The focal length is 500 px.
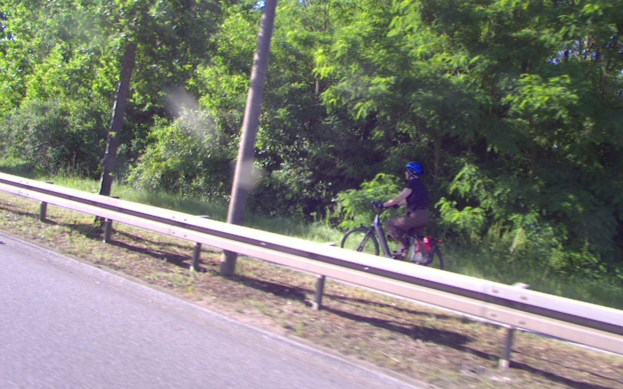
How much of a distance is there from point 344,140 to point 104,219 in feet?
22.6

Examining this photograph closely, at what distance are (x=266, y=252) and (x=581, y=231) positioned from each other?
7918 mm

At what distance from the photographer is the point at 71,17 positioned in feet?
27.6

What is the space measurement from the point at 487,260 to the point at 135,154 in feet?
44.1

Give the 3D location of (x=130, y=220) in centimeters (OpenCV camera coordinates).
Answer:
(-251, 34, 693)

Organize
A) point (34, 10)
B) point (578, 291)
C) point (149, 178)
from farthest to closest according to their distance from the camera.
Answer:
1. point (149, 178)
2. point (34, 10)
3. point (578, 291)

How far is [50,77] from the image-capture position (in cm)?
2144

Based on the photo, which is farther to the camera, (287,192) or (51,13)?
(287,192)

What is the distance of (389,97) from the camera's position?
30.4 feet

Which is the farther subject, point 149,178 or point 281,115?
point 149,178

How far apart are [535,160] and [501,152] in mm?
2252

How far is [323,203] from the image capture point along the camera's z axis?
13.2 meters

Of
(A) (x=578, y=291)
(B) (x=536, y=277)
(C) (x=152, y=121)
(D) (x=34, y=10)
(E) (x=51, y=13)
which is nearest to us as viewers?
(A) (x=578, y=291)

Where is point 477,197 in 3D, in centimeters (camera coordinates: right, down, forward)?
(378, 5, 1151)

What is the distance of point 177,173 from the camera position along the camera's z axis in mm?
16570

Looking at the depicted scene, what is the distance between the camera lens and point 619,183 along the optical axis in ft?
35.8

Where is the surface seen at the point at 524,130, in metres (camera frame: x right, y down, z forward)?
(4.65, -1.35, 10.98)

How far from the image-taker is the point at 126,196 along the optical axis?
15.2 m

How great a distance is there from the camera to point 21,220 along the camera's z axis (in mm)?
8888

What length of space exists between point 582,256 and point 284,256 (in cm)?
750

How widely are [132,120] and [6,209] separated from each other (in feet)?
34.5

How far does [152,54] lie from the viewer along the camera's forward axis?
8.89m
